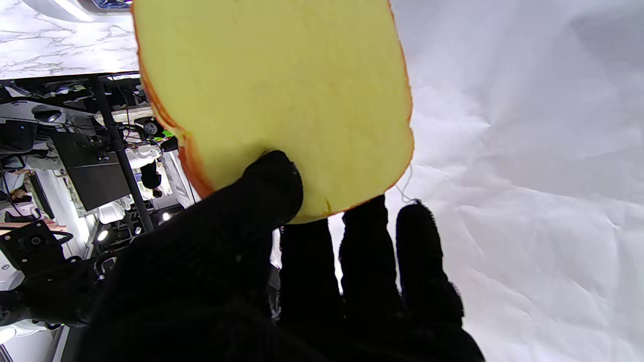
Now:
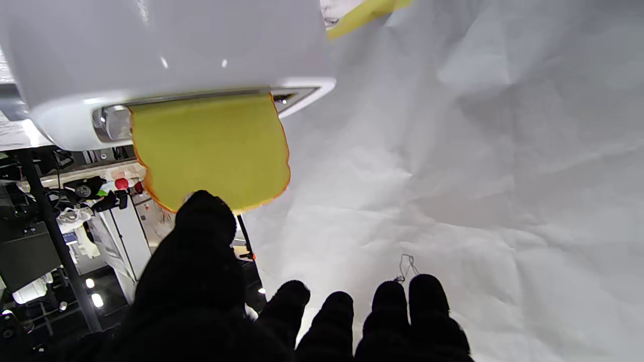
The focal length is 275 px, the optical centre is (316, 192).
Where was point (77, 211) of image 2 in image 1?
[148, 148]
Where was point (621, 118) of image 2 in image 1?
out of view
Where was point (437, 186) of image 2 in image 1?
[522, 140]
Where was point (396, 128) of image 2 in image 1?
[478, 64]
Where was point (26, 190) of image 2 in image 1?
[102, 122]
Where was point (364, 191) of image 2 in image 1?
[425, 143]
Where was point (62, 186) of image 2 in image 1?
[133, 122]
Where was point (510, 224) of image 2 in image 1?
[622, 195]
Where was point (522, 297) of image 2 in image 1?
[618, 288]
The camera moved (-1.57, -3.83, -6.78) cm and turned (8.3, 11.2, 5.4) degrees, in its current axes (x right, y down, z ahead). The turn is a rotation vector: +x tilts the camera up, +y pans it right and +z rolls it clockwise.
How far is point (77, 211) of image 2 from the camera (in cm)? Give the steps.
In image 1: (148, 148)
Lens distortion: small
Corrected for the turn = (148, 148) rotated by (-8.3, -11.2, -5.4) degrees = (63, 206)
Disparity in x = 63 - 77 = -14 px
Pixels from centre = 63 - 316 = -253 px
Depth = (focal length × move right - pixels from centre × move ahead) / disparity = (275 × (-1.57) - (-253) × (-6.78)) / (-14) = (-431.75 - 1715.34) / (-14) = -2147.09 / (-14) = 153.4 cm
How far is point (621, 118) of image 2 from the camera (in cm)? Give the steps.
In image 1: out of view, so can't triangulate
Estimated depth ≈ 45.9 cm
